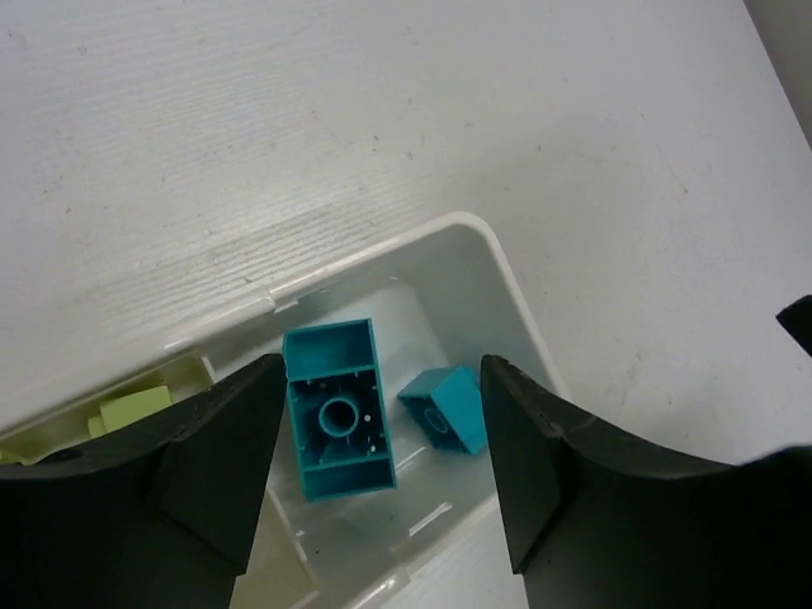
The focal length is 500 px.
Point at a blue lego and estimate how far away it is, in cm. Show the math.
Position in the image: (331, 360)
Edges: (324, 324), (350, 494)
Size in the image = √((350 − 324)² + (494 − 324)²) = 172 px
Actual size ≈ 6.0 cm
Depth = focal length × actual size ÷ size in the image = 500 × 6.0 ÷ 172 = 17.4 cm
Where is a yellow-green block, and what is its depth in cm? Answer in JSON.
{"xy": [119, 412], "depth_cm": 14.7}
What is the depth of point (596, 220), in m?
0.29
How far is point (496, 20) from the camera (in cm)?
28.8
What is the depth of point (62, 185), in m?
0.18
